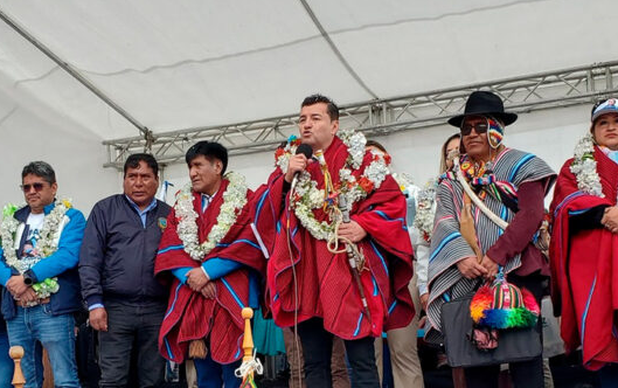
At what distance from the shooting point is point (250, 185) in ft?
25.6

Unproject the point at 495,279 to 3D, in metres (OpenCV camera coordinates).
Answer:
(0.82, 0.38, 3.95)

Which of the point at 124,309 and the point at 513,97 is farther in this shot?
the point at 513,97

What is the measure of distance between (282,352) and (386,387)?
784 mm

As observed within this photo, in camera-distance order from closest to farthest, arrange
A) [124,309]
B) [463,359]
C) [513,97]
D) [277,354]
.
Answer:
1. [463,359]
2. [124,309]
3. [277,354]
4. [513,97]

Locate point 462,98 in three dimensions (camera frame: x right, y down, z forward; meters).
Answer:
(1.19, -0.74, 7.01)

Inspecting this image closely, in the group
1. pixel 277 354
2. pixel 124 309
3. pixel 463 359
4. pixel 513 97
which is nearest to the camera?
pixel 463 359

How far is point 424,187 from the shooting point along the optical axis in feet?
17.0

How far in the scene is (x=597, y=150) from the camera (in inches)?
171

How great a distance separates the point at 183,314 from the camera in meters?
4.69

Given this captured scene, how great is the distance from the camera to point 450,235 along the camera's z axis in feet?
13.6

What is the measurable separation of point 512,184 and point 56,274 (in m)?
2.47

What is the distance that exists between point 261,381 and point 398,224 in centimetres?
213

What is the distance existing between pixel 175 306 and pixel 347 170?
1188 millimetres

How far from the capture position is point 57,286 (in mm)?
4846

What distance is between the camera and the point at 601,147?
4.35m

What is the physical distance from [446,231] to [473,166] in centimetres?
35

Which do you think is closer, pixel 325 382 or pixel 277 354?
pixel 325 382

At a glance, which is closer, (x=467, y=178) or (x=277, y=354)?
(x=467, y=178)

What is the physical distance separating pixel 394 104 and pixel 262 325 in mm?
2337

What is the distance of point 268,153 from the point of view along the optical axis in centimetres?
753

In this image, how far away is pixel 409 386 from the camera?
4708 mm

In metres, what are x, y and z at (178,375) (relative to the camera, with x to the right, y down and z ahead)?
(-0.86, 1.19, 5.82)
